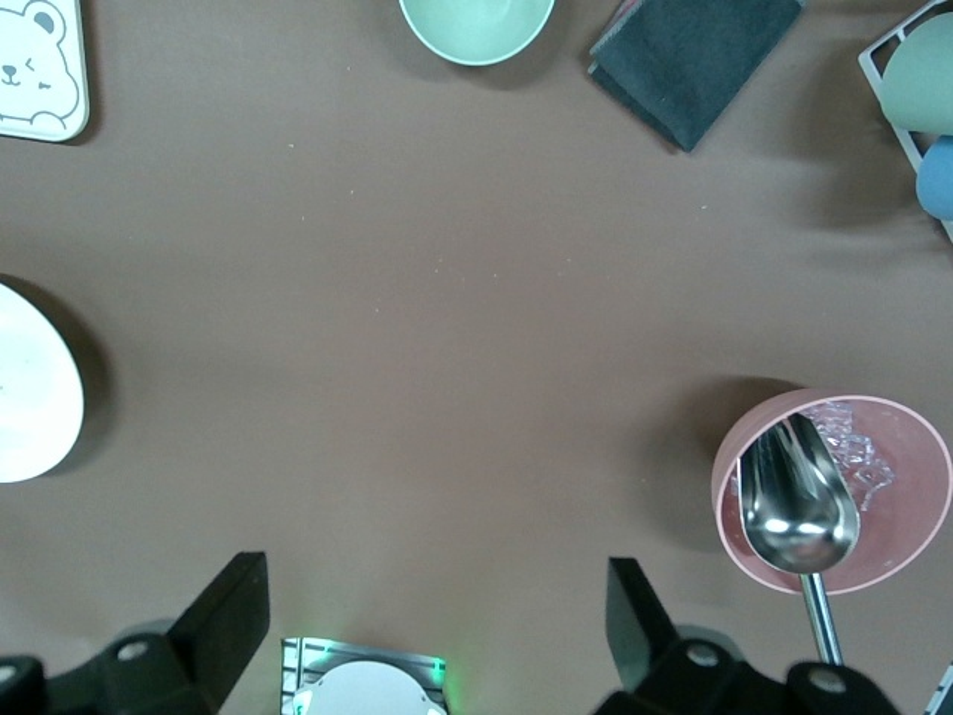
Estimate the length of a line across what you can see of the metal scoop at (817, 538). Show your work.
True size ≈ 8.7 cm
Edge pixels: (768, 564), (859, 518)
Size in the image = √((859 - 768)² + (564 - 518)²) = 102 px
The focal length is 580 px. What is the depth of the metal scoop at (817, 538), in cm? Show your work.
Distance from the camera = focal length × true size / size in the image = 580 × 8.7 / 102 = 49.5 cm
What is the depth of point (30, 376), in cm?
58.3
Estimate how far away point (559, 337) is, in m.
0.558
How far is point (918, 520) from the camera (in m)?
0.518
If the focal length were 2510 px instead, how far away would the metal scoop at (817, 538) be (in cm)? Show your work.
Distance from the camera = focal length × true size / size in the image = 2510 × 8.7 / 102 = 214.1 cm
